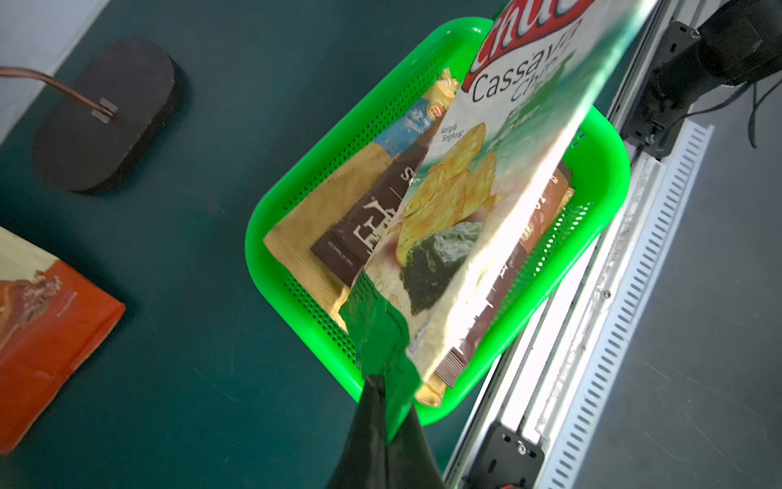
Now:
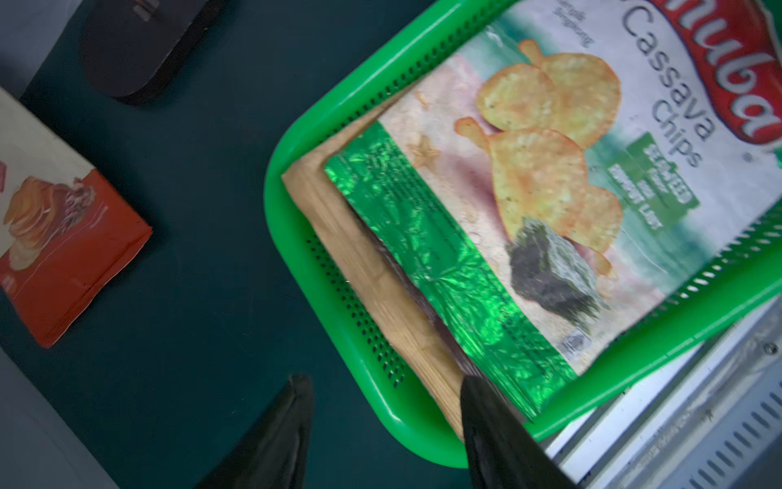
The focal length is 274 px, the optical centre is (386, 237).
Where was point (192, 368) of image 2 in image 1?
[177, 429]
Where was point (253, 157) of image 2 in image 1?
[219, 225]
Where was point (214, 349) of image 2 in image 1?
[199, 405]
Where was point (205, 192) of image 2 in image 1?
[176, 262]
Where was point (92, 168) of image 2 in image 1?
[55, 259]
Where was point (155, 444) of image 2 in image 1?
out of view
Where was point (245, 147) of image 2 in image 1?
[210, 218]
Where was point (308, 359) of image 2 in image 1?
[292, 389]
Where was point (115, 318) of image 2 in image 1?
[87, 401]
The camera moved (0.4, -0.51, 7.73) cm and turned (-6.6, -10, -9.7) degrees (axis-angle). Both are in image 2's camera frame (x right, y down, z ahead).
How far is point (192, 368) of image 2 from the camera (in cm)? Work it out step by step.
Same point in image 1: (177, 429)
Lens distortion: small, but non-square pixels can throw off triangulation
Depth ≈ 31.4 cm
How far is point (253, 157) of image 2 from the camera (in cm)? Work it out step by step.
Same point in image 1: (219, 225)
Lens distortion: small
Without the rotation = (219, 225) rotated by (6.6, 10, 9.7) degrees = (283, 173)
Disparity in x = 283 - 253 = 30 px
Pixels from centre = 283 - 386 = -103 px
Depth = (focal length * move right - pixels from centre * move ahead) / disparity = (274 * 0.4 - (-103) * 7.73) / 30 = (109.6 - (-796.19)) / 30 = 905.79 / 30 = 30.2 cm
